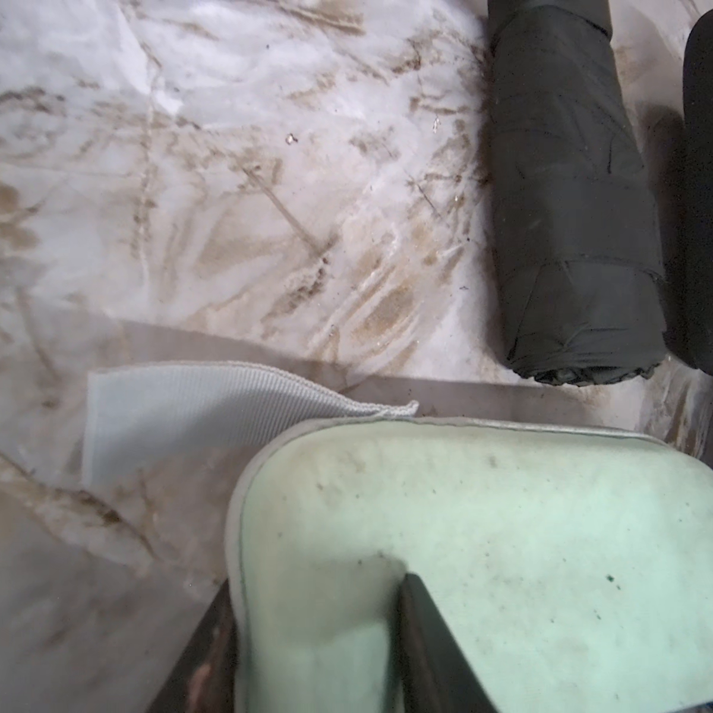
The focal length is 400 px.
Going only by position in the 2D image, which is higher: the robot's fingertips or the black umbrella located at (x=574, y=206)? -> The black umbrella located at (x=574, y=206).
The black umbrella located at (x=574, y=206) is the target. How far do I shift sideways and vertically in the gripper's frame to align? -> Right: 80 mm; up: 74 mm.
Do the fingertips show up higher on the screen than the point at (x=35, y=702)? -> Yes.
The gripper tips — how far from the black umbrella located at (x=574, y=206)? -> Roughly 133 mm.
